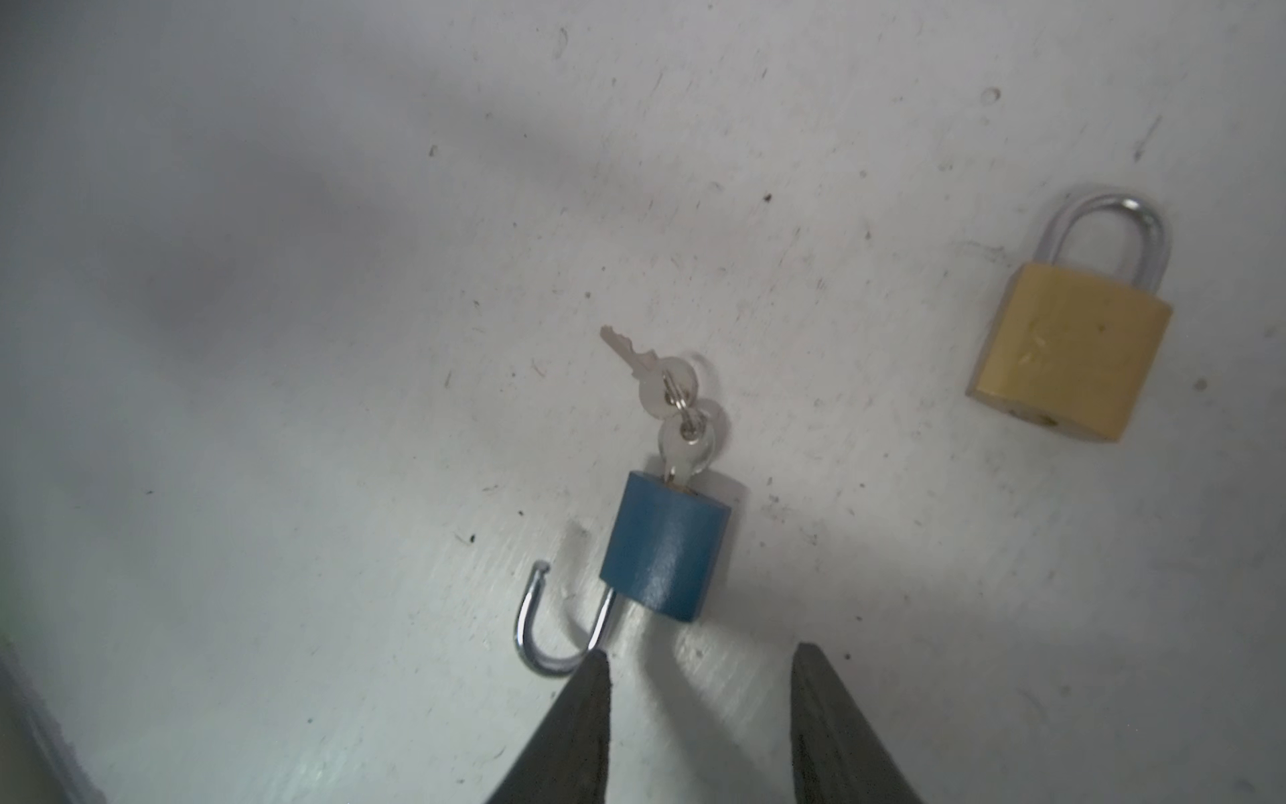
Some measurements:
### Vertical direction only, in the image: which way is the blue padlock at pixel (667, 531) from the key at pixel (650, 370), up or down?
down

### Is the blue padlock less than 0.96 cm wide from edge to edge? True or false?
false

